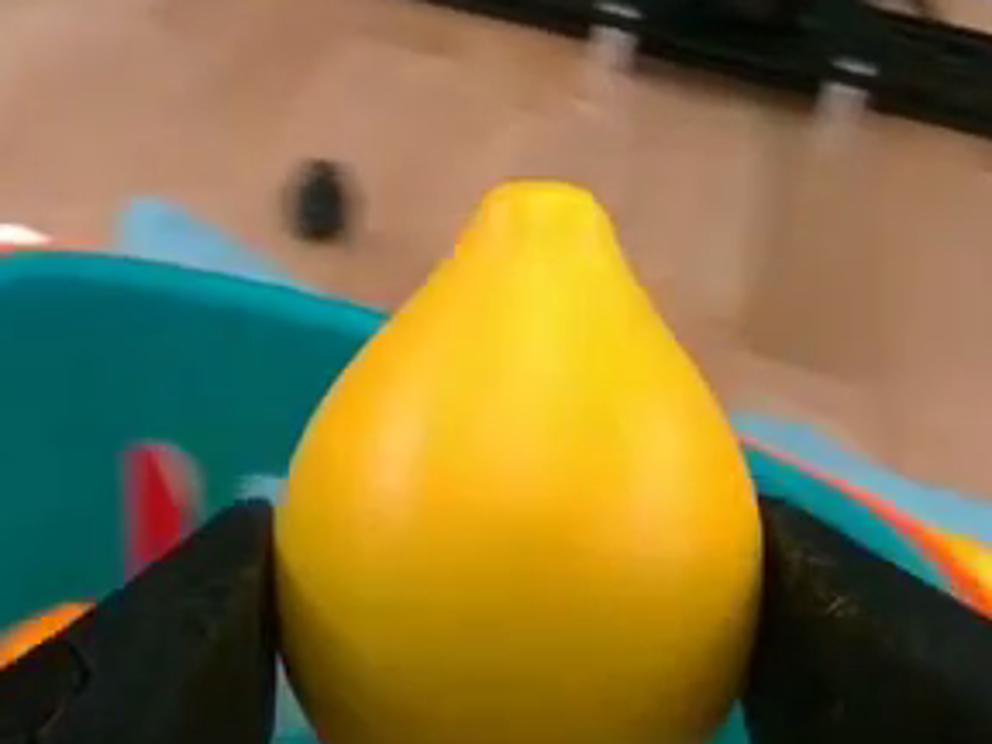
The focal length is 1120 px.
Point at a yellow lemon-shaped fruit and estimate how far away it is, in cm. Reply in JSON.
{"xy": [518, 514], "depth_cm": 8.6}
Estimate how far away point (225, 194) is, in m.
0.41
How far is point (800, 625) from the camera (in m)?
0.09
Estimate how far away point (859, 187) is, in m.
0.47
